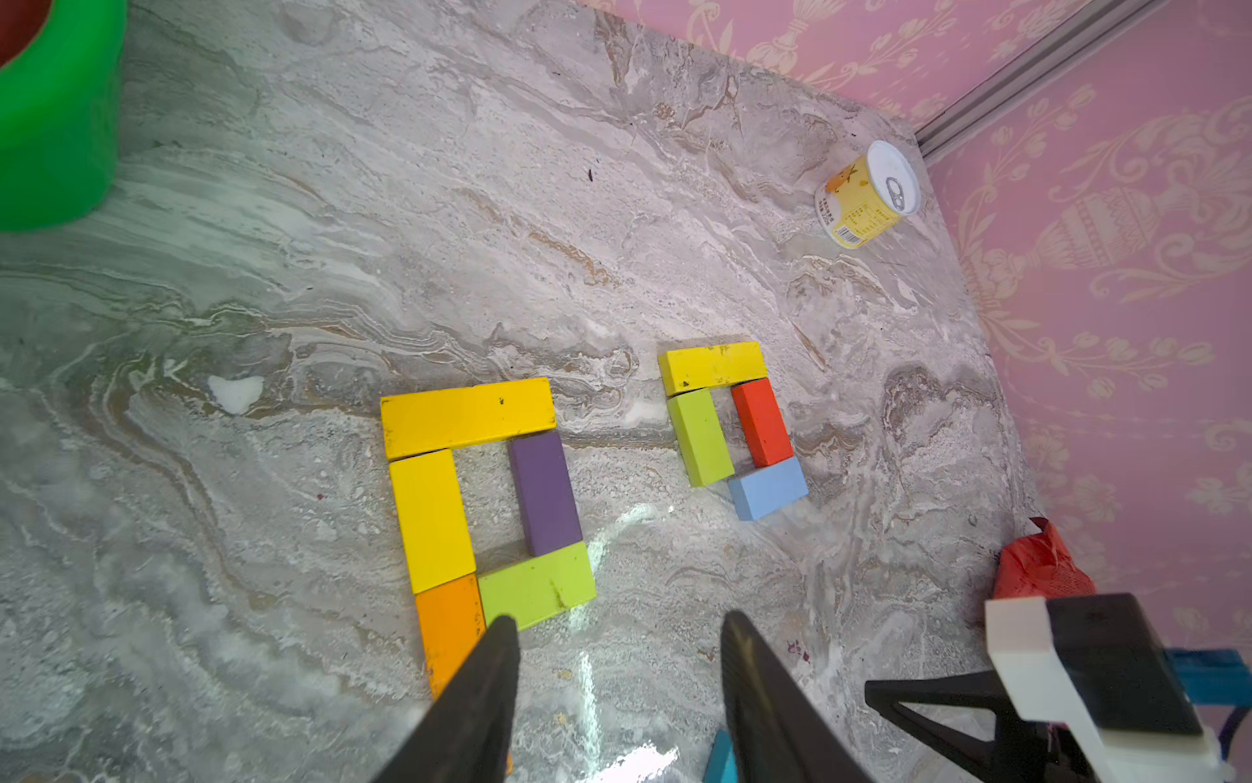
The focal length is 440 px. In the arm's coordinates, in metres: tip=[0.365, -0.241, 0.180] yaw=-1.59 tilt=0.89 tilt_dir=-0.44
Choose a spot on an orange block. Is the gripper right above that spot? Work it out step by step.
Orange block: pixel (450, 605)
Spot straight below the gripper: (486, 581)
Gap right in the image ≈ -0.017 m
Gap up in the image ≈ -0.010 m
Image right, in the arm's axes = (cos(yaw), sin(yaw)) = (cos(-1.59), sin(-1.59)) = (-0.019, -1.000)
Image up, in the arm's axes = (-sin(yaw), cos(yaw)) = (1.000, -0.019)
Move = gap right * image right + gap up * image up = -0.017 * (-0.019, -1.000) + (-0.010) * (1.000, -0.019) = (-0.010, 0.017) m
New position = tip + move = (0.365, -0.241) + (-0.010, 0.017) = (0.355, -0.224) m
Distance to move = sqrt((-0.010)^2 + 0.017^2) = 0.01972 m
Lined up (within 0.02 m)? 0.01972 < 0.02, so yes
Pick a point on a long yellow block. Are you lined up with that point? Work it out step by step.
Long yellow block: pixel (493, 412)
Spot straight below the gripper: (486, 581)
Gap right in the image ≈ -0.005 m
Gap up in the image ≈ 0.082 m
Image right, in the arm's axes = (cos(yaw), sin(yaw)) = (cos(-1.59), sin(-1.59)) = (-0.019, -1.000)
Image up, in the arm's axes = (-sin(yaw), cos(yaw)) = (1.000, -0.019)
Move = gap right * image right + gap up * image up = -0.005 * (-0.019, -1.000) + 0.082 * (1.000, -0.019) = (0.082, 0.003) m
New position = tip + move = (0.365, -0.241) + (0.082, 0.003) = (0.447, -0.238) m
Distance to move = sqrt(0.082^2 + 0.003^2) = 0.082 m
Lined up (within 0.02 m)? 0.082 >= 0.02, so no
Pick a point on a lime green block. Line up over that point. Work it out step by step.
Lime green block: pixel (545, 585)
Spot straight below the gripper: (486, 581)
Gap right in the image ≈ 0.031 m
Gap up in the image ≈ -0.003 m
Image right, in the arm's axes = (cos(yaw), sin(yaw)) = (cos(-1.59), sin(-1.59)) = (-0.019, -1.000)
Image up, in the arm's axes = (-sin(yaw), cos(yaw)) = (1.000, -0.019)
Move = gap right * image right + gap up * image up = 0.031 * (-0.019, -1.000) + (-0.003) * (1.000, -0.019) = (-0.004, -0.031) m
New position = tip + move = (0.365, -0.241) + (-0.004, -0.031) = (0.361, -0.272) m
Distance to move = sqrt((-0.004)^2 + (-0.031)^2) = 0.031 m
Lined up already (within 0.02 m)? 0.031 >= 0.02, so no
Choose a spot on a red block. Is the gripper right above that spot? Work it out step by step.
Red block: pixel (754, 395)
Spot straight below the gripper: (486, 581)
Gap right in the image ≈ 0.187 m
Gap up in the image ≈ 0.117 m
Image right, in the arm's axes = (cos(yaw), sin(yaw)) = (cos(-1.59), sin(-1.59)) = (-0.019, -1.000)
Image up, in the arm's axes = (-sin(yaw), cos(yaw)) = (1.000, -0.019)
Move = gap right * image right + gap up * image up = 0.187 * (-0.019, -1.000) + 0.117 * (1.000, -0.019) = (0.113, -0.189) m
New position = tip + move = (0.365, -0.241) + (0.113, -0.189) = (0.478, -0.430) m
Distance to move = sqrt(0.113^2 + (-0.189)^2) = 0.220 m
Lined up (within 0.02 m)? 0.220 >= 0.02, so no
